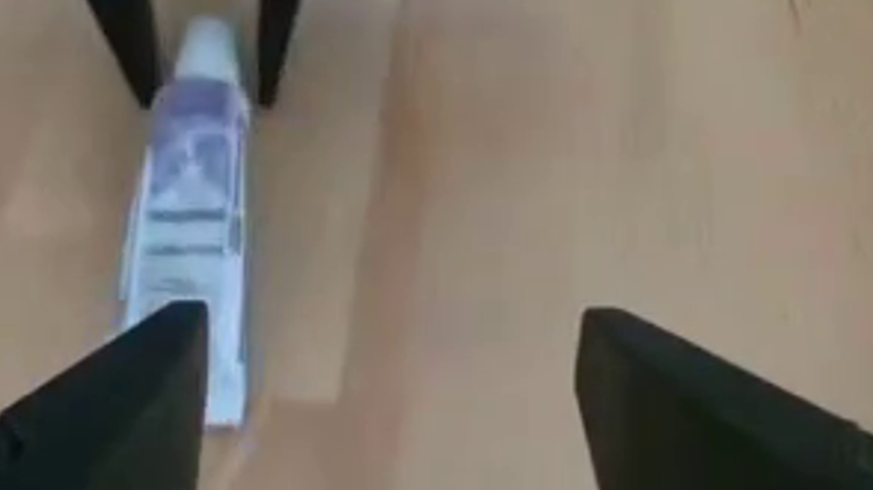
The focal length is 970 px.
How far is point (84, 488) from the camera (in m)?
0.066
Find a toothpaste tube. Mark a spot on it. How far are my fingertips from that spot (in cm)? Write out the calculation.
Where the fingertips would meet: pixel (413, 341), depth ≈ 10.9 cm
Toothpaste tube: pixel (188, 233), depth ≈ 22.4 cm
Ahead = object depth − fingertip depth = 22.4 − 10.9 = 11.5 cm
Right of the fingertips ≈ -4.1 cm
Down from the fingertips ≈ -0.5 cm
Distance = √(ahead² + right² + down²) = √(11.5² + (-4.1)² + (-0.5)²) = 12.2 cm
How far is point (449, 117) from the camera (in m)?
0.251
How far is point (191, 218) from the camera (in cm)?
22.6
